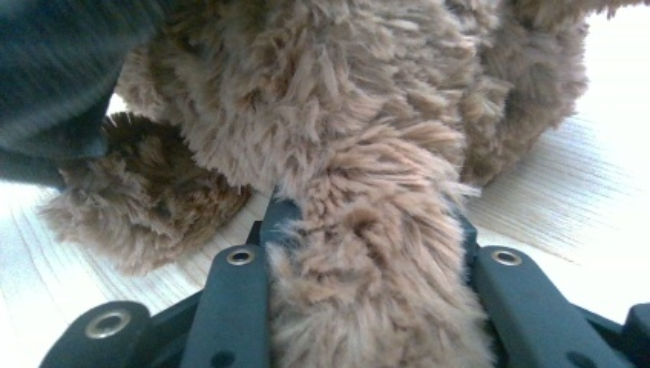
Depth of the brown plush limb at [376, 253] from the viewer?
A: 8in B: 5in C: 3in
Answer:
C
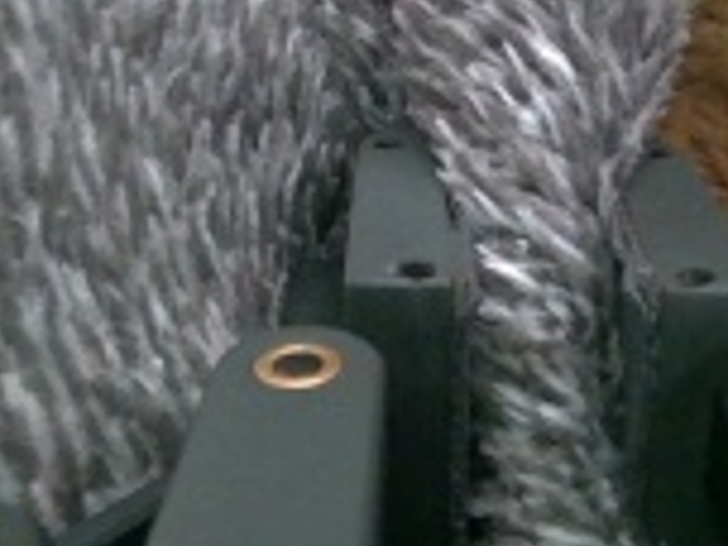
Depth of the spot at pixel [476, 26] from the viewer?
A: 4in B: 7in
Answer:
A
